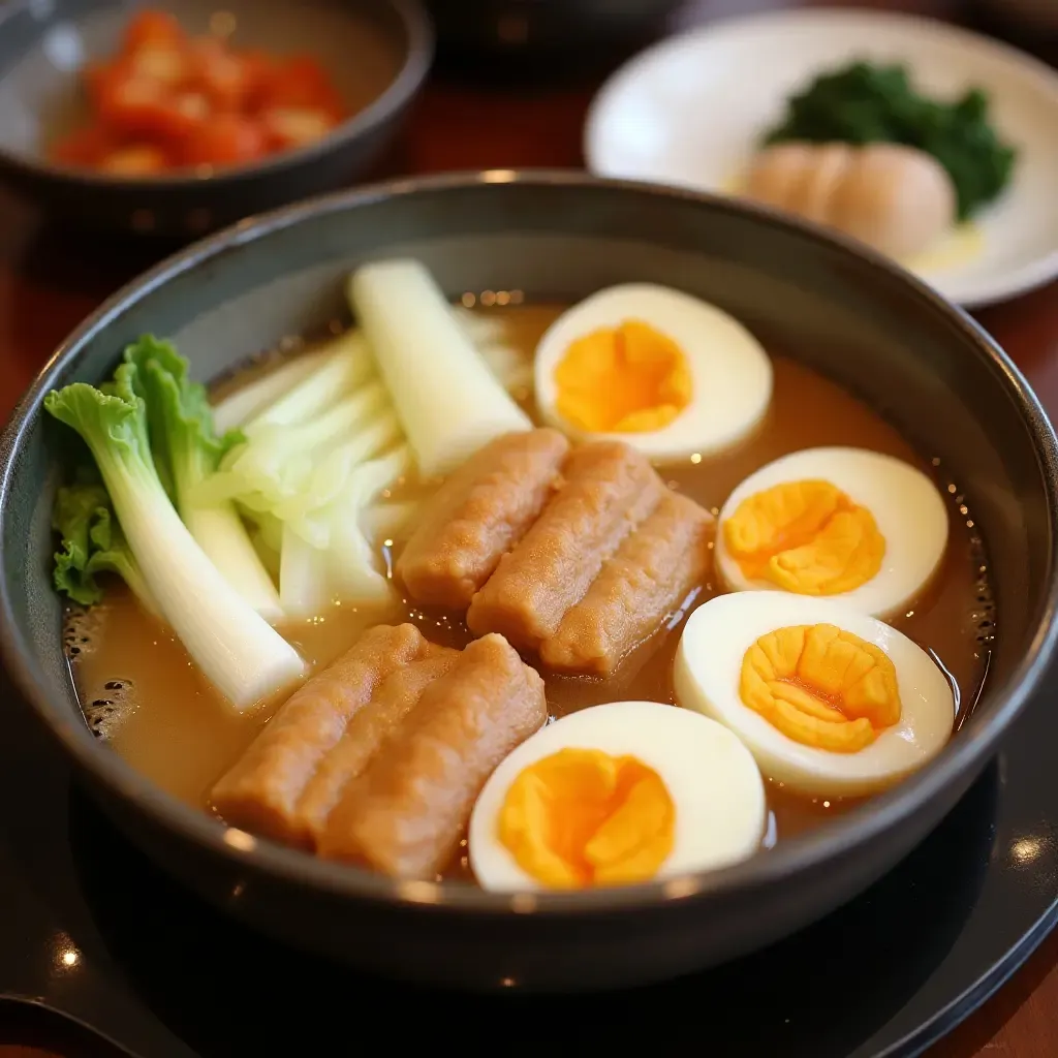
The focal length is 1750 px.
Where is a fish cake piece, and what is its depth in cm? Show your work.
Position in the image: (438, 764)
Opposite edges: (355, 862), (521, 660)
Apparent size = √((521 - 355)² + (862 - 660)²) = 261 px
True size ≈ 4.7 cm
Distance = focal length · true size / apparent size = 1750 · 4.7 / 261 = 31.5 cm
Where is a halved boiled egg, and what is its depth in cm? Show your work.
Position in the image: (617, 801)
Opposite edges: (471, 829), (758, 774)
Apparent size = √((758 - 471)² + (829 - 774)²) = 292 px
True size ≈ 5.3 cm
Distance = focal length · true size / apparent size = 1750 · 5.3 / 292 = 31.8 cm
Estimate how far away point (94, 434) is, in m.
0.362
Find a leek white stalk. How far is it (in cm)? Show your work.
Position in the image: (175, 549)
Opposite edges: (76, 384), (260, 698)
Apparent size = √((260 - 76)² + (698 - 384)²) = 364 px
True size ≈ 7.5 cm
Distance = focal length · true size / apparent size = 1750 · 7.5 / 364 = 36.1 cm
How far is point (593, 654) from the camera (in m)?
0.346
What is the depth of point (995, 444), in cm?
36.4
